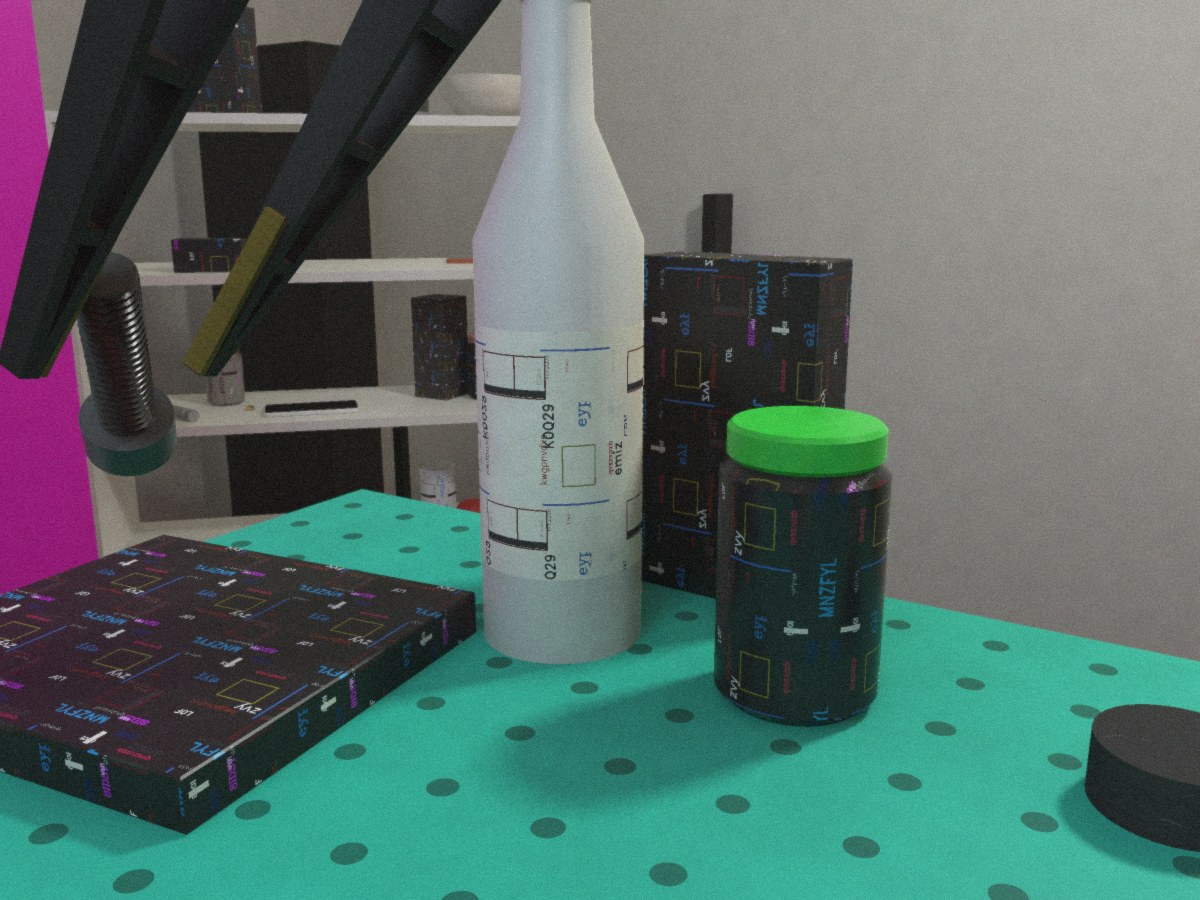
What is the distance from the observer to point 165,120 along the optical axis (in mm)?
177

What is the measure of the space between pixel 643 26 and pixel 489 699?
290.0 cm

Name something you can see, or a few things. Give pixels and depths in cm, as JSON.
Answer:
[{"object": "bolt", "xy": [122, 378], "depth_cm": 20.9}]

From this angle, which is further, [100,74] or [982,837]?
[982,837]

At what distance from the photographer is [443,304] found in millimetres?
1938

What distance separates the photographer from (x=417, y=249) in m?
3.659

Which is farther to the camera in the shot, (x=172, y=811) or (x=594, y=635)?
(x=594, y=635)

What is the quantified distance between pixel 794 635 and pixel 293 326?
2.576 m

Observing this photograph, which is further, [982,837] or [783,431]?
[783,431]

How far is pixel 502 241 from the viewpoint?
0.446m

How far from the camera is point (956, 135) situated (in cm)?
264.4

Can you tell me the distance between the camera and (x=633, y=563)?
493 millimetres

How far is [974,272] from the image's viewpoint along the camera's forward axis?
268.8 cm

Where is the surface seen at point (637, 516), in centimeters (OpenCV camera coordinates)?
(1.7, 3.0, 49.2)

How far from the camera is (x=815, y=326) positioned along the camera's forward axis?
495 millimetres

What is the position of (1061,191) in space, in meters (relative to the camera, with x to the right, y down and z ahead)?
(1.093, -0.612, 2.543)

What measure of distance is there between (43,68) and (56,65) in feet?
0.120

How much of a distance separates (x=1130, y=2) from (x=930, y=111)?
18.89 inches
